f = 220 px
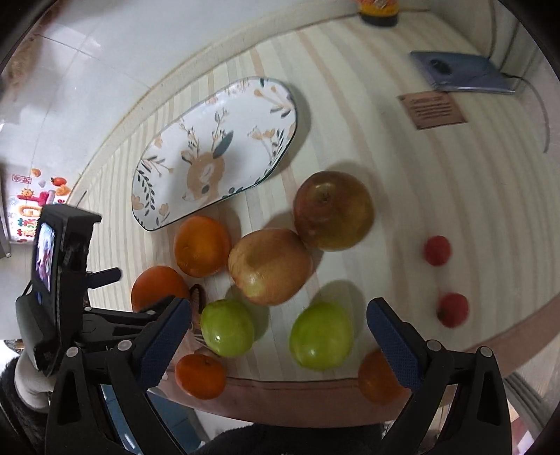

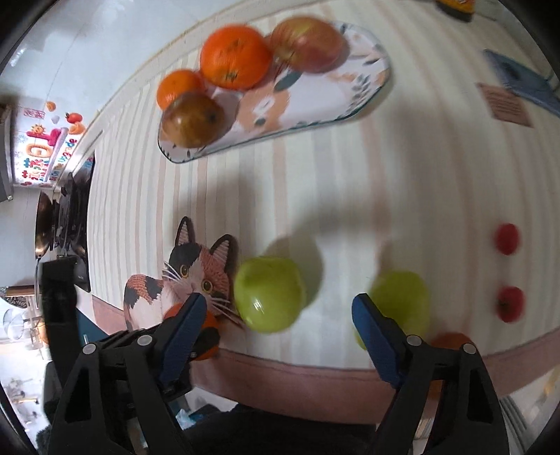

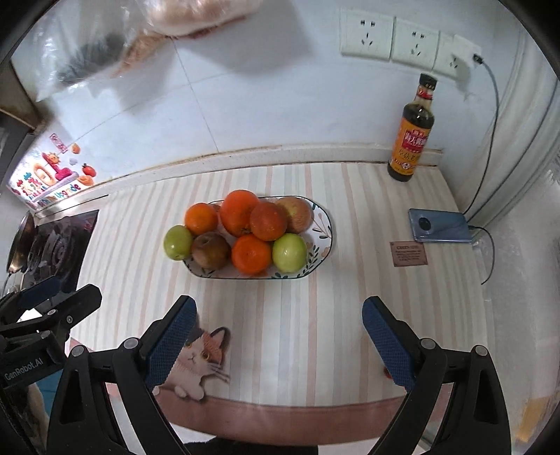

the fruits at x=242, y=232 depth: 34.0 centimetres
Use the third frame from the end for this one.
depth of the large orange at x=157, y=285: 20.9 centimetres
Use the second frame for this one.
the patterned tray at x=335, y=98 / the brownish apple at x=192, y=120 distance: 13.3 centimetres
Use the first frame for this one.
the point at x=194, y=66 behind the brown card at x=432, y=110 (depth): 10.5 centimetres
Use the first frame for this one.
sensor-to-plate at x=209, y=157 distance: 24.8 centimetres
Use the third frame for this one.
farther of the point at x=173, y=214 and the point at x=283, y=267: the point at x=173, y=214
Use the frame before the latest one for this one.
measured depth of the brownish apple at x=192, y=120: 17.0 centimetres
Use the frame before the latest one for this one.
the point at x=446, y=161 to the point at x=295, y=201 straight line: 13.9 centimetres
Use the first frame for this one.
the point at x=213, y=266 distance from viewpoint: 20.6 centimetres
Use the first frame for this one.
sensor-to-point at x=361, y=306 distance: 17.9 centimetres
